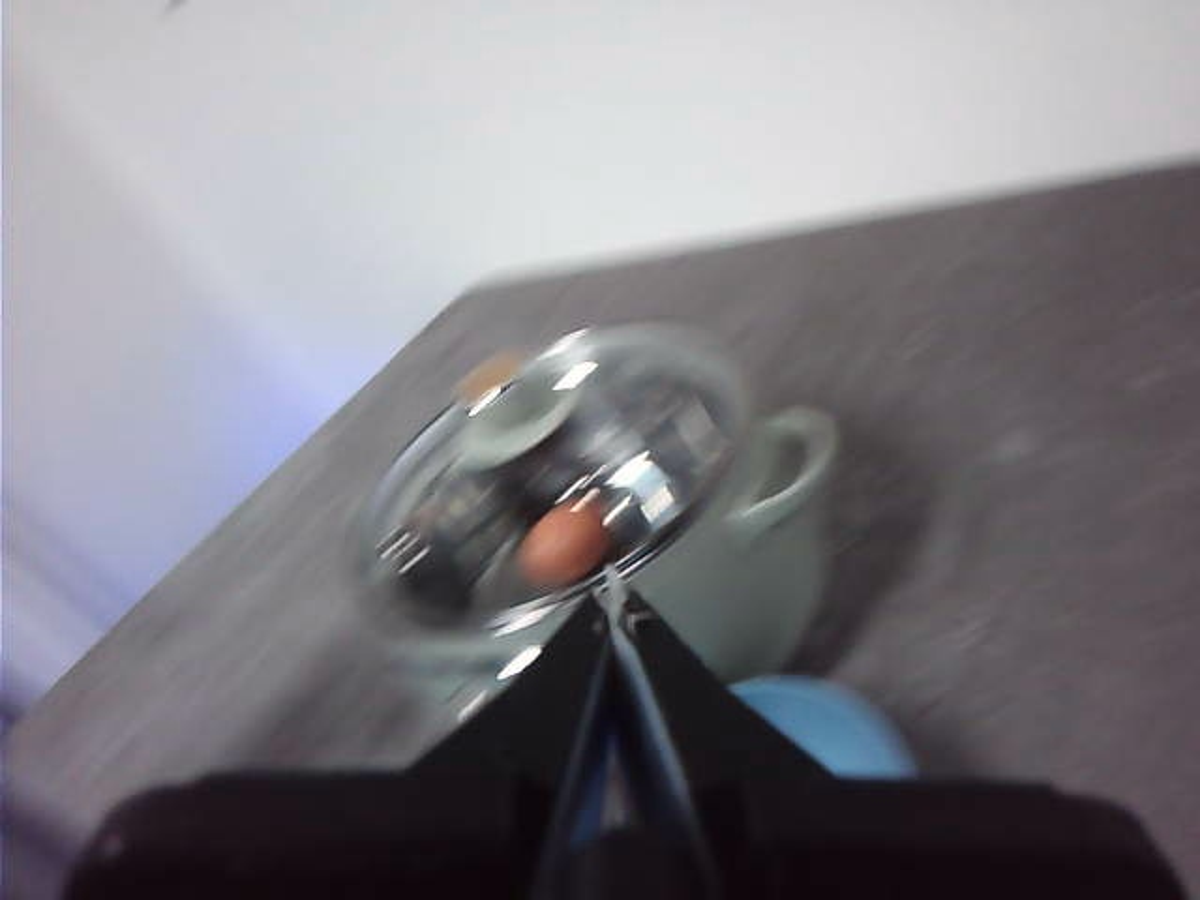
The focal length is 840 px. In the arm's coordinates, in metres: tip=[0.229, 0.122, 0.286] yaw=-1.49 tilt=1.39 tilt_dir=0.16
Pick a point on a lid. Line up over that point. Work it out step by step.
Lid: pixel (539, 505)
Going straight down, the gripper lands: below the picture
Gap right in the picture: about -0.133 m
Gap up in the picture: about 0.341 m
Picture right, in the arm's axes = (cos(yaw), sin(yaw)) = (cos(-1.49), sin(-1.49)) = (0.081, -0.997)
Picture up, in the arm's axes = (-sin(yaw), cos(yaw)) = (0.997, 0.081)
Move = gap right * picture right + gap up * picture up = -0.133 * (0.081, -0.997) + 0.341 * (0.997, 0.081) = (0.329, 0.160) m
New position = tip + move = (0.229, 0.122) + (0.329, 0.160) = (0.558, 0.282) m
Length of the move = sqrt(0.329^2 + 0.160^2) = 0.366 m
Lined up before moving (within 0.02 m)? 0.366 >= 0.02, so no
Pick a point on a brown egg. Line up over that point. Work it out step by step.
Brown egg: pixel (565, 544)
Going straight down, the gripper lands: below the picture
Gap right in the picture: about -0.107 m
Gap up in the picture: about 0.278 m
Picture right, in the arm's axes = (cos(yaw), sin(yaw)) = (cos(-1.49), sin(-1.49)) = (0.081, -0.997)
Picture up, in the arm's axes = (-sin(yaw), cos(yaw)) = (0.997, 0.081)
Move = gap right * picture right + gap up * picture up = -0.107 * (0.081, -0.997) + 0.278 * (0.997, 0.081) = (0.268, 0.129) m
New position = tip + move = (0.229, 0.122) + (0.268, 0.129) = (0.497, 0.251) m
Length of the move = sqrt(0.268^2 + 0.129^2) = 0.297 m
Lined up before moving (within 0.02 m)? 0.297 >= 0.02, so no
